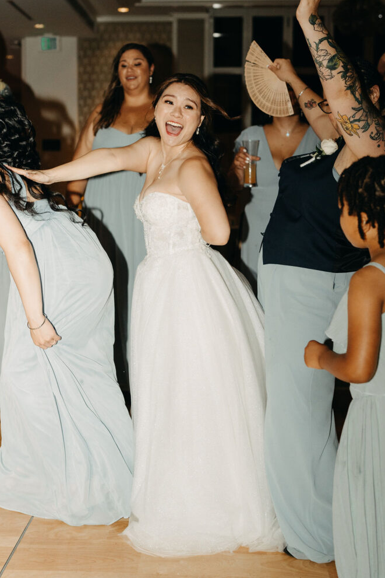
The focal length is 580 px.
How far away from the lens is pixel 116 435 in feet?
7.41

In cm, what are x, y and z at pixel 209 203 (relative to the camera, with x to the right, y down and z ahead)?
(6, -30, 201)

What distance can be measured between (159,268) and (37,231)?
1.57 feet

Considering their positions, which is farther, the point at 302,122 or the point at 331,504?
the point at 302,122

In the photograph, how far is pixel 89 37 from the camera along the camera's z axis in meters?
7.62

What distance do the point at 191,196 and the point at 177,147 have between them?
0.34 metres

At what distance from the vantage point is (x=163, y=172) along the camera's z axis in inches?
88.2

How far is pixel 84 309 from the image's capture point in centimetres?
221

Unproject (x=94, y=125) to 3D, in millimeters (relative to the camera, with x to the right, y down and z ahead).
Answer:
(-579, -965, 3435)

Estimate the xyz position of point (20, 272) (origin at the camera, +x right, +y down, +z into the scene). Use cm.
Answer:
(-60, -6, 202)

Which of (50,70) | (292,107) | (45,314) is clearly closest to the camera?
(45,314)

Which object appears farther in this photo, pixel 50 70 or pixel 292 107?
pixel 50 70

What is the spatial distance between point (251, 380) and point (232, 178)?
1297 mm

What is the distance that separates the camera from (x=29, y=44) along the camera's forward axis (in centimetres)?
767

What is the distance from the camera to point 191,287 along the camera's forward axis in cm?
208

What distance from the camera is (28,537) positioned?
2.07 meters

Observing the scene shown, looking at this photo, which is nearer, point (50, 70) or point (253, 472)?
point (253, 472)

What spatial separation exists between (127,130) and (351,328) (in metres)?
2.31

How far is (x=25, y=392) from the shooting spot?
7.08 feet

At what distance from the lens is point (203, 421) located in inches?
79.1

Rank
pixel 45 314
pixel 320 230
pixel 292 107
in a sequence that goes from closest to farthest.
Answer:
1. pixel 320 230
2. pixel 45 314
3. pixel 292 107

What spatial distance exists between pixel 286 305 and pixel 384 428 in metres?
0.58

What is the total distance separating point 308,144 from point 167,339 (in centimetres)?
162
